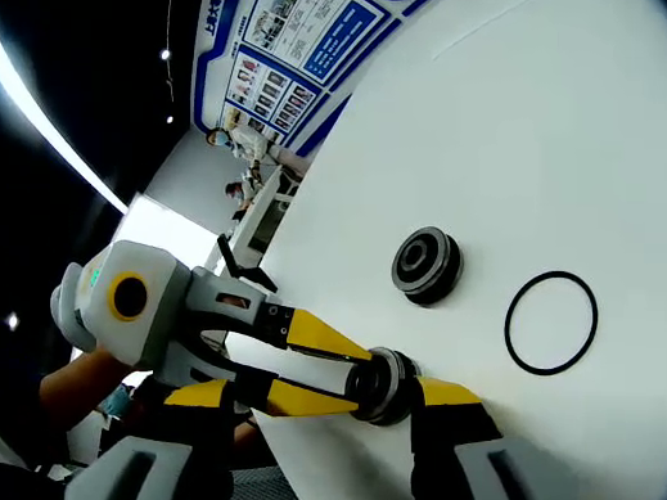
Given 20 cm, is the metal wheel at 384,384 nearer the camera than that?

yes

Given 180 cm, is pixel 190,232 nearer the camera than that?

no

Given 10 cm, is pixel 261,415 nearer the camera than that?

no

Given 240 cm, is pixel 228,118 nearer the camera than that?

no

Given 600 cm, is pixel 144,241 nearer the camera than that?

yes

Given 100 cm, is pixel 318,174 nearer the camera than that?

yes

